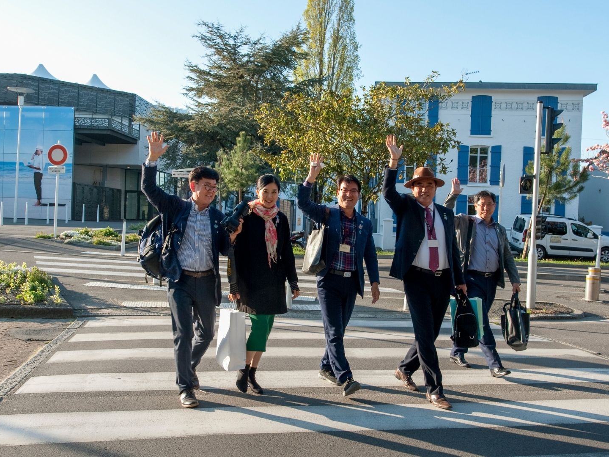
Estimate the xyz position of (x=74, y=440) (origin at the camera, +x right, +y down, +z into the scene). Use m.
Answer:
(-1.48, 1.36, 3.67)

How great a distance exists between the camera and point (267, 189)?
4565 millimetres

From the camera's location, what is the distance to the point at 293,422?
416 cm

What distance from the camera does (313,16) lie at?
32.9 meters

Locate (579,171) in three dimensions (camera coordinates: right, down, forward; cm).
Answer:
(1202, -250, 2662)

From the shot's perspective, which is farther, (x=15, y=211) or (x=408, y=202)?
(x=15, y=211)

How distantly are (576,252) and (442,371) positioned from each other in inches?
769

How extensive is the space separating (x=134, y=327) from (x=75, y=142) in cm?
3511

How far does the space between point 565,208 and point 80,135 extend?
28.9m

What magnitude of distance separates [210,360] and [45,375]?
1579 mm

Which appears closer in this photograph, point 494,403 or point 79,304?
point 494,403

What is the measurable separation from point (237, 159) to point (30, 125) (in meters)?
16.8

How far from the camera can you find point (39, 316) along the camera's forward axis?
794 centimetres

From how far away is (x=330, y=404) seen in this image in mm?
4622

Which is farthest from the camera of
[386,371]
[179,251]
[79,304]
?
[79,304]

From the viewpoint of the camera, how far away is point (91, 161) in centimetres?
4090

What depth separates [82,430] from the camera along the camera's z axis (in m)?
3.85

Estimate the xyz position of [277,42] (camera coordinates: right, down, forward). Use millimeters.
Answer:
(-1340, -9057, 28521)

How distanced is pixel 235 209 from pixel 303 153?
1244 cm

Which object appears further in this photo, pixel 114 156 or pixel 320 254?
pixel 114 156

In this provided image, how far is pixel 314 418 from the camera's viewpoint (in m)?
4.26

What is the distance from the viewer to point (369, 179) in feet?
54.5

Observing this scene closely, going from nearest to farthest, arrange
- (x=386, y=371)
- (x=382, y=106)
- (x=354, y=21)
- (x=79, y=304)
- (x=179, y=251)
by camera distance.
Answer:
1. (x=179, y=251)
2. (x=386, y=371)
3. (x=79, y=304)
4. (x=382, y=106)
5. (x=354, y=21)
